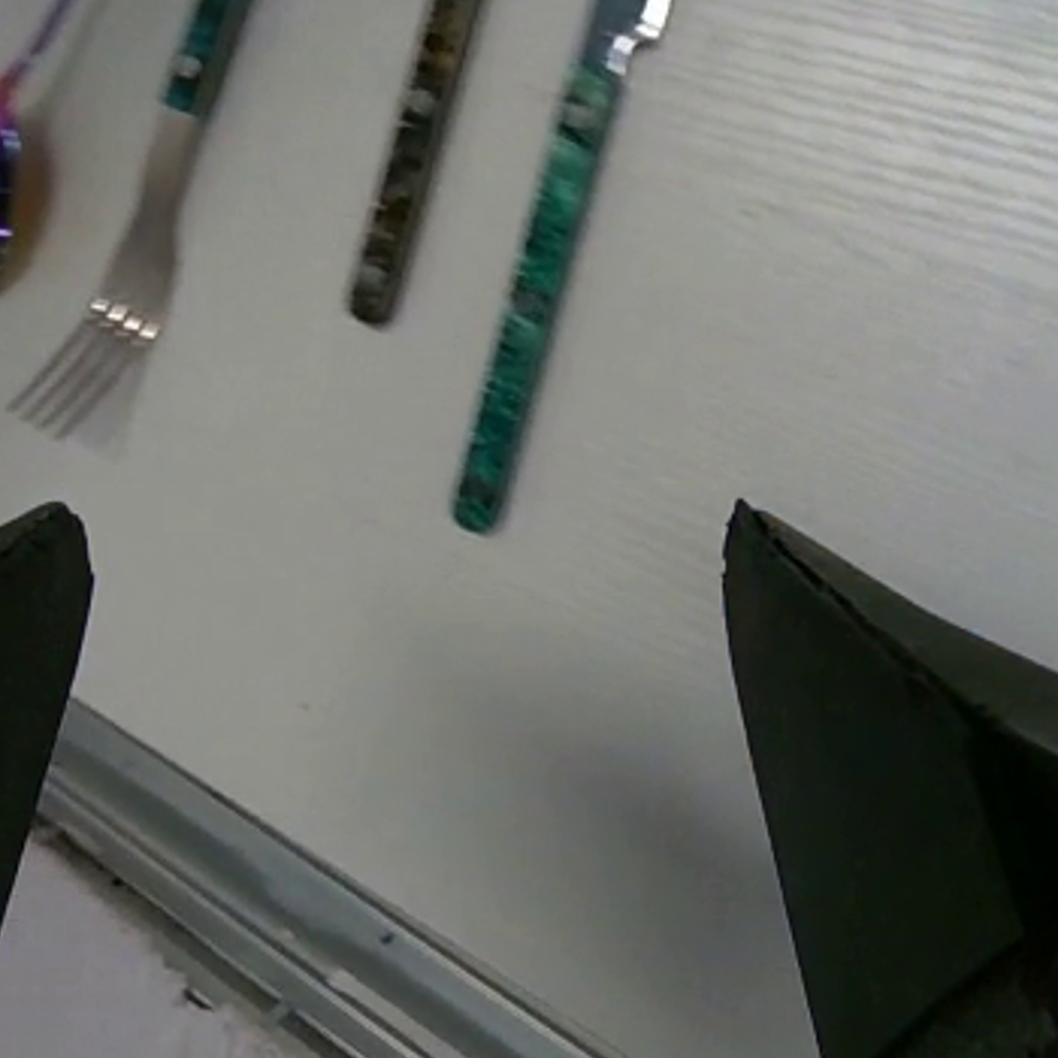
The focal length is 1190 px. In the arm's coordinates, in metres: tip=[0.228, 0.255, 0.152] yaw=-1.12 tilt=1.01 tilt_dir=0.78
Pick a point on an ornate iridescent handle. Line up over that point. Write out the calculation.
Ornate iridescent handle: at (584, 122)
Going straight down, the gripper lands at: (703, 504)
Gap right in the image ≈ -0.027 m
Gap up in the image ≈ 0.090 m
Image right, in the arm's axes = (cos(yaw), sin(yaw)) = (cos(-1.12), sin(-1.12)) = (0.436, -0.900)
Image up, in the arm's axes = (-sin(yaw), cos(yaw)) = (0.900, 0.436)
Move = gap right * image right + gap up * image up = -0.027 * (0.436, -0.900) + 0.090 * (0.900, 0.436) = (0.069, 0.064) m
Goal = tip + move = (0.228, 0.255) + (0.069, 0.064) = (0.297, 0.319) m
Distance to move = sqrt(0.069^2 + 0.064^2) = 0.094 m
Lined up already (within 0.02 m)? 0.094 >= 0.02, so no
